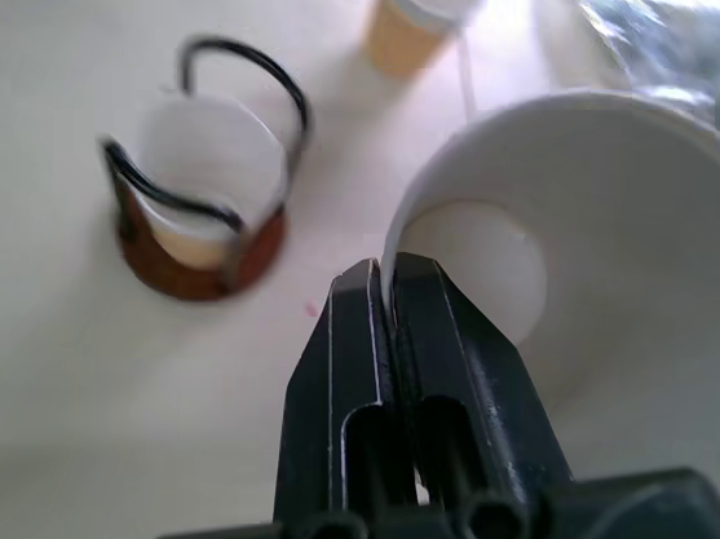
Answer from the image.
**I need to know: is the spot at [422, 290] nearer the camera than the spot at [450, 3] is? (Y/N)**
Y

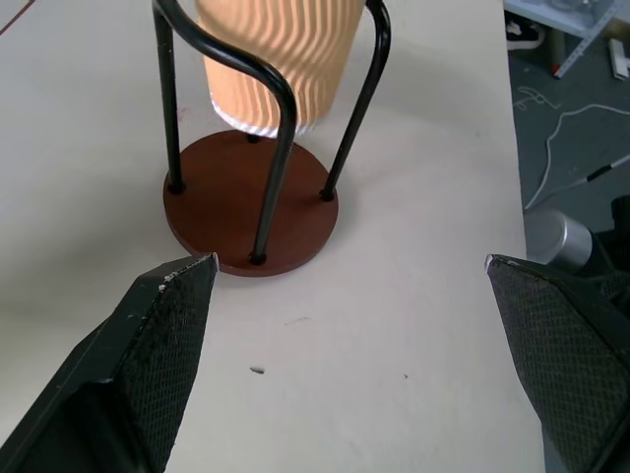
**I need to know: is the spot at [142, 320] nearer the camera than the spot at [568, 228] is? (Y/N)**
Y

